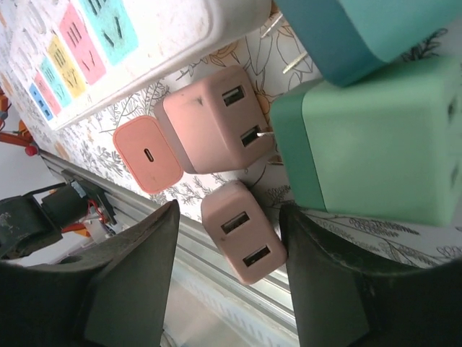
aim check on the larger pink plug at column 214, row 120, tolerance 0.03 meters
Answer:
no
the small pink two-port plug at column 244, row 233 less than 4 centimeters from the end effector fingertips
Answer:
yes
